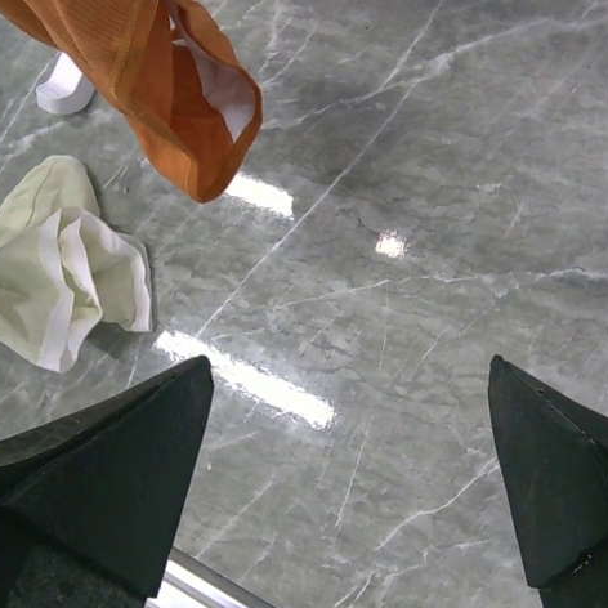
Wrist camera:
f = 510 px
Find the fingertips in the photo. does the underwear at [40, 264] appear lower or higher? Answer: In the photo, the underwear at [40, 264] appears higher than the fingertips.
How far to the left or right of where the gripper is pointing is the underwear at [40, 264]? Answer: Approximately 25 cm to the left.
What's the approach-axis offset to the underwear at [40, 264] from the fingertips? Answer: 19 cm ahead.
